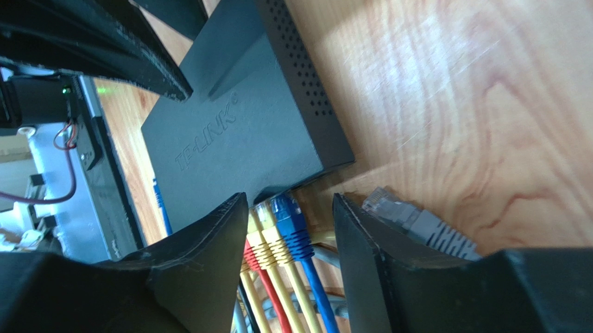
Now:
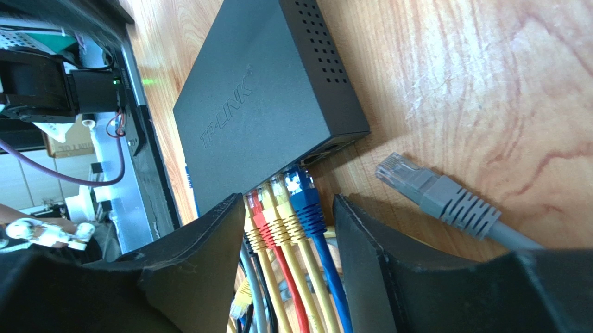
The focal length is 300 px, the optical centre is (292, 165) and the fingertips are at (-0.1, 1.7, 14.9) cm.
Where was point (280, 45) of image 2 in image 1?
[269, 78]
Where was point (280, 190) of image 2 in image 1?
[265, 216]
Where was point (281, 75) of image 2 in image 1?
[270, 106]
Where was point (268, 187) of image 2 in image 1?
[253, 212]
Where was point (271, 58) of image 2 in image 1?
[258, 89]
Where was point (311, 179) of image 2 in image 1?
[297, 205]
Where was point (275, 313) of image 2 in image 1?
[259, 329]
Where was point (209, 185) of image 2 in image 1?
[184, 206]
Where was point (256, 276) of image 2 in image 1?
[240, 296]
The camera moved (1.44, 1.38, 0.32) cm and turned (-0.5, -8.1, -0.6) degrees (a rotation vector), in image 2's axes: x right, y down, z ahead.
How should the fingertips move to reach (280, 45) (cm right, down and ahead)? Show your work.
Match in image 1: (269, 78)
Lens distortion: small
Corrected for the turn = (269, 78) rotated by (0.5, 8.1, 0.6) degrees = (312, 75)
Parallax in x = 312 - 280 = 32 px
Pixels from centre = 312 - 292 = 20 px
Depth = (focal length * move right - pixels from centre * move ahead) / parallax = (300 * 1.44 - 20 * 0.32) / 32 = (432 - 6.4) / 32 = 425.6 / 32 = 13.3 cm
Right of the camera = (x - centre x) * depth / focal length = (280 - 292) * 13.3 / 300 = -0.5 cm
Down from the camera = (y - centre y) * depth / focal length = (45 - 165) * 13.3 / 300 = -5.3 cm
Offset = (right, down, depth) - fingertips = (-0.5, -5.3, 13.3) - (-0.1, 1.7, 14.9) = (-0.4, -7.0, -1.6) cm
Between the fingers? no
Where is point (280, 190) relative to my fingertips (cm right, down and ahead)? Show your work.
Match in image 1: (265, 216)
Lens distortion: small
Corrected for the turn = (265, 216) rotated by (0.5, 8.1, 0.6) degrees = (307, 213)
Parallax in x = 307 - 280 = 27 px
Pixels from centre = 307 - 292 = 15 px
Depth = (focal length * move right - pixels from centre * move ahead) / parallax = (300 * 1.44 - 15 * 0.32) / 27 = (432 - 4.8) / 27 = 427.2 / 27 = 15.8 cm
Right of the camera = (x - centre x) * depth / focal length = (280 - 292) * 15.8 / 300 = -0.6 cm
Down from the camera = (y - centre y) * depth / focal length = (190 - 165) * 15.8 / 300 = 1.3 cm
Offset = (right, down, depth) - fingertips = (-0.6, 1.3, 15.8) - (-0.1, 1.7, 14.9) = (-0.5, -0.4, 0.9) cm
Between the fingers? maybe
